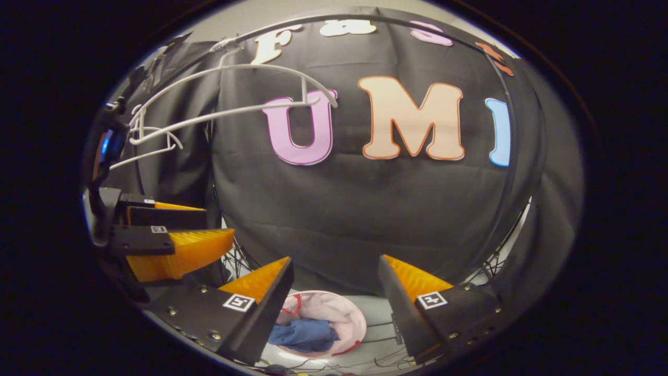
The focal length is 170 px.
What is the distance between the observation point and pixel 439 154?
1.457 ft

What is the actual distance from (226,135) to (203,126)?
143 millimetres

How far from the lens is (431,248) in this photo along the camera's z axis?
57.6 centimetres

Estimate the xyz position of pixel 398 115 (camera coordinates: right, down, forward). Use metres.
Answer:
(0.185, -0.255, 0.416)

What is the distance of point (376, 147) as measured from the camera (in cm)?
47.1

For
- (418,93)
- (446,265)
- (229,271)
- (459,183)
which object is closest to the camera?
(418,93)

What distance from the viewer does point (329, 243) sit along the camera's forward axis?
675 millimetres

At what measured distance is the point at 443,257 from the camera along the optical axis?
22.68 inches

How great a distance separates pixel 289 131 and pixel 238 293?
0.573m

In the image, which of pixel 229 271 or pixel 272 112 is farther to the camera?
pixel 229 271

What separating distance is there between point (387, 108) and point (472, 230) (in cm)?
61.3

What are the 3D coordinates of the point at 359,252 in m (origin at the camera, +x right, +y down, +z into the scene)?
(0.104, 0.287, 0.658)

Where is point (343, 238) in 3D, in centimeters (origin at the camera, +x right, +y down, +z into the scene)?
(3.2, 21.2, 65.0)

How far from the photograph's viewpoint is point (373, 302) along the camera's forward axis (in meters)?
0.759

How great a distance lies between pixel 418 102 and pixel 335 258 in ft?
2.493

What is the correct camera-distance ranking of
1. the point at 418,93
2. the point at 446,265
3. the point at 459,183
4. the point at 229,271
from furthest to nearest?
the point at 229,271
the point at 446,265
the point at 459,183
the point at 418,93

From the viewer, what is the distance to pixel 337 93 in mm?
443

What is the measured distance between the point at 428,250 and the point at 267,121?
34.05 inches

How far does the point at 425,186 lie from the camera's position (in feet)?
1.641

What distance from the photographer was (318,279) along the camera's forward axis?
0.788m

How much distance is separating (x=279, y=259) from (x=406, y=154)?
2.619 feet

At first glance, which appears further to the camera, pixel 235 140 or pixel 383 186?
pixel 235 140

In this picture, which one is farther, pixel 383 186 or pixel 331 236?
pixel 331 236
